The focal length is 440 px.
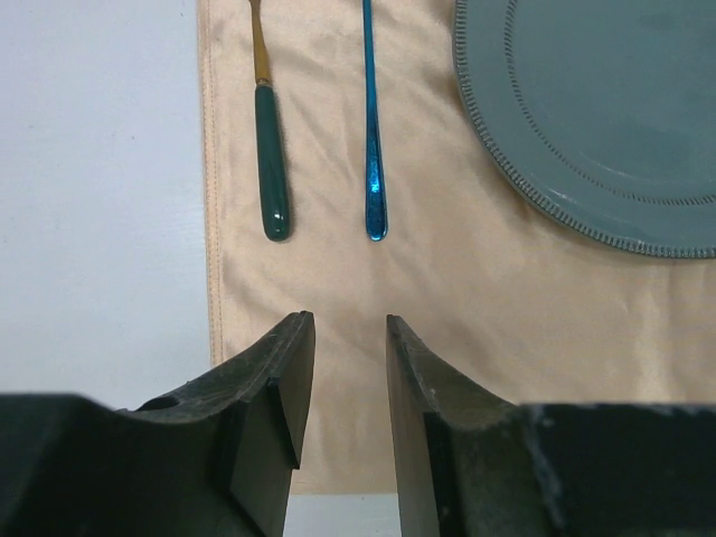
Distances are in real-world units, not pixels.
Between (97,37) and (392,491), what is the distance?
297mm

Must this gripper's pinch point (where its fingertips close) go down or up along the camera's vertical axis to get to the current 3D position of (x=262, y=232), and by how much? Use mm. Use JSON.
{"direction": "up", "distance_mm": 38}

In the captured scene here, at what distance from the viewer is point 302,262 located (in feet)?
0.762

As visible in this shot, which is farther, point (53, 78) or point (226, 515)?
point (53, 78)

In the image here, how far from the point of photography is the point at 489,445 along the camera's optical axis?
35mm

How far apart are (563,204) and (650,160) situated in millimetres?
53

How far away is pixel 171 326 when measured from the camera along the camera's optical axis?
237 millimetres

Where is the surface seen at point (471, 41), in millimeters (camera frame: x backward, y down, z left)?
(-215, -114, -54)

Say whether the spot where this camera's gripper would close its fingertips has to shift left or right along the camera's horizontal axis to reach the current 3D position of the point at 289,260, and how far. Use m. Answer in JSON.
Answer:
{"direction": "left", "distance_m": 0.035}

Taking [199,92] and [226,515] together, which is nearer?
[226,515]

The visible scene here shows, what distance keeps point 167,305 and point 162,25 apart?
155 millimetres

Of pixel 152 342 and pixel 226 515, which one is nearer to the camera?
pixel 226 515

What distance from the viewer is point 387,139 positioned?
9.06 inches

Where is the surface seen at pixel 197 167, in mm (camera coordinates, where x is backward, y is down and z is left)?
(-237, -57, 90)

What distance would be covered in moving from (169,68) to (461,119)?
161 mm

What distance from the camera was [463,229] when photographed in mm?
228

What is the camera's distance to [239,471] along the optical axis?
0.064 meters

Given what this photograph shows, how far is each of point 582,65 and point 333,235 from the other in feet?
0.504

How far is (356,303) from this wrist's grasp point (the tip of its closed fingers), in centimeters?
8.1

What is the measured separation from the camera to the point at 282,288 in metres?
0.233

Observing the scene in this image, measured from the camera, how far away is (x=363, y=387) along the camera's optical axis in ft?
0.758

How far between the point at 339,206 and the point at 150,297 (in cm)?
11.5

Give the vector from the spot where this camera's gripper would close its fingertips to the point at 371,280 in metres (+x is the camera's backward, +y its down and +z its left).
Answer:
(-0.081, -0.012, -0.009)

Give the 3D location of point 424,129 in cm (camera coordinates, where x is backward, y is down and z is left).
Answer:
(-22.9, -7.5, -3.2)

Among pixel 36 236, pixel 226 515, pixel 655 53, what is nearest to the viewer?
pixel 226 515

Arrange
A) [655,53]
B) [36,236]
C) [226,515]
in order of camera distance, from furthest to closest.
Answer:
[36,236]
[655,53]
[226,515]

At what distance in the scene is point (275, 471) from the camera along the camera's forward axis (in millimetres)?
88
